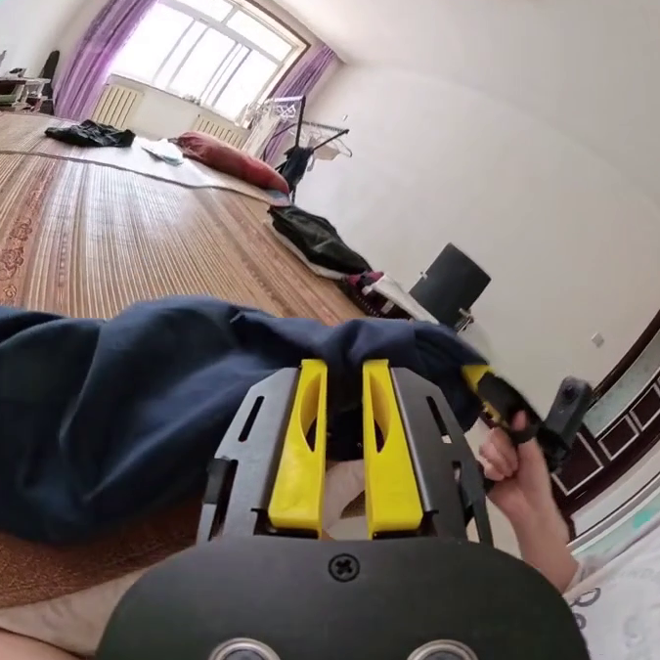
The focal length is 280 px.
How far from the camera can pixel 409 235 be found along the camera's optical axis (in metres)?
3.584

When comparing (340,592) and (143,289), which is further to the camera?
(143,289)

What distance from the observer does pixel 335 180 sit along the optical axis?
13.545 feet

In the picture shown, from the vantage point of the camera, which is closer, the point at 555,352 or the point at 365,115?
the point at 555,352

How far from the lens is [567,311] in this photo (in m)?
2.578

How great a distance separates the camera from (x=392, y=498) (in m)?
0.063

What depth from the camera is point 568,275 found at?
2526 mm

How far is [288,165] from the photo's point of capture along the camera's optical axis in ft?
10.384

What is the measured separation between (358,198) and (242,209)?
129.28 inches

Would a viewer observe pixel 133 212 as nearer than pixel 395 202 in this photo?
Yes

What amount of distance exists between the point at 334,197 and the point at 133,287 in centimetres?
426.3

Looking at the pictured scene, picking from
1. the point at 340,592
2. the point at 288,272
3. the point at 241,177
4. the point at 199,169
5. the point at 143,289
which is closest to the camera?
the point at 340,592

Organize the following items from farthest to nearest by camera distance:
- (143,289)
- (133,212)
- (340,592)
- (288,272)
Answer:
(288,272), (133,212), (143,289), (340,592)

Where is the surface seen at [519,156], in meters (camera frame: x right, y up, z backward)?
(2.337, 2.250, -2.617)

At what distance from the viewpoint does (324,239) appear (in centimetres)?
104.3

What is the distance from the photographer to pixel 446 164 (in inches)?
125.18

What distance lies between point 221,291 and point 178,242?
0.726 feet

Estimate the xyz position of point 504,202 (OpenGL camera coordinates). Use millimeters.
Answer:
(2128, 1631, -2847)

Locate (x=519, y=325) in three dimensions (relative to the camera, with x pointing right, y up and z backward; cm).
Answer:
(234.4, 11.0, -294.3)

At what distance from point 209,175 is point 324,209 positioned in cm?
323.0

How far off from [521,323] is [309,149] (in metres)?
3.442

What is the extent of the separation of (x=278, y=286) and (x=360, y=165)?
3961mm

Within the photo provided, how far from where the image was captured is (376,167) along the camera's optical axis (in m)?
3.729
